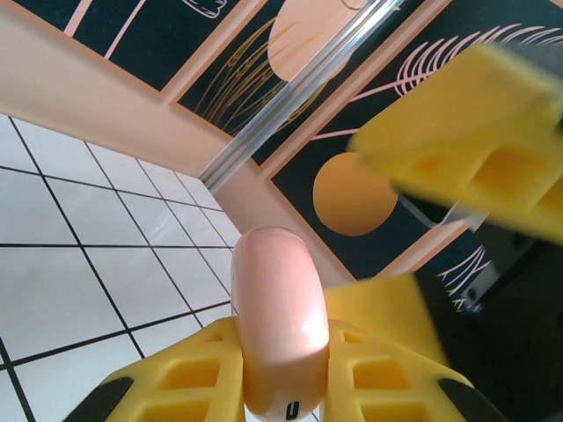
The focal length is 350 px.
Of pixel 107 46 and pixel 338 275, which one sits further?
pixel 338 275

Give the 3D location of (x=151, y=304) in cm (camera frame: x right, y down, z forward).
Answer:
(-13.4, 9.6, 36.2)

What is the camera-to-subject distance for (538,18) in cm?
63.4

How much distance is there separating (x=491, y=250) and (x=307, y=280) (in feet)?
0.330

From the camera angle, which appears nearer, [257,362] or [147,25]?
[257,362]

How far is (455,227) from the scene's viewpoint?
0.652 metres

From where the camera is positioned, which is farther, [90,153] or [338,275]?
[338,275]

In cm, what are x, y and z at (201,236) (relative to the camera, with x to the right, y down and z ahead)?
(-12.7, 3.9, 56.9)

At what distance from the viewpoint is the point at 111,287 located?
0.335 meters

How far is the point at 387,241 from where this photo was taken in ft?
2.274

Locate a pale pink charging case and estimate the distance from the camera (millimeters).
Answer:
(280, 316), 72 millimeters

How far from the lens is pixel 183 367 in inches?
2.72

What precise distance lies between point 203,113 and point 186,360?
65.0 cm

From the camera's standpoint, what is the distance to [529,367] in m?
0.115

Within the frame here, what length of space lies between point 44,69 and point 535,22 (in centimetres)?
80.7

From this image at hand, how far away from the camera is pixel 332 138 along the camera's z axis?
75.5 cm

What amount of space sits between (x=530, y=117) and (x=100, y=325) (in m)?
0.326

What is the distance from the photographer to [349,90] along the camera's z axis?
0.750m
